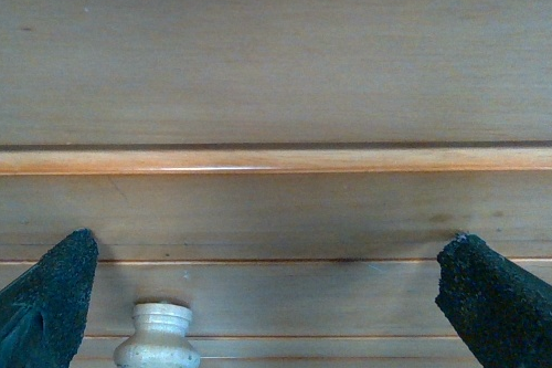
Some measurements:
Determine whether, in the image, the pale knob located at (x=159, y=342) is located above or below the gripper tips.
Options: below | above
below
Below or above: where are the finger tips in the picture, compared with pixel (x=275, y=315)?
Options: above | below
above
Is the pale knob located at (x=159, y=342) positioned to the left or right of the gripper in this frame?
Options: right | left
left
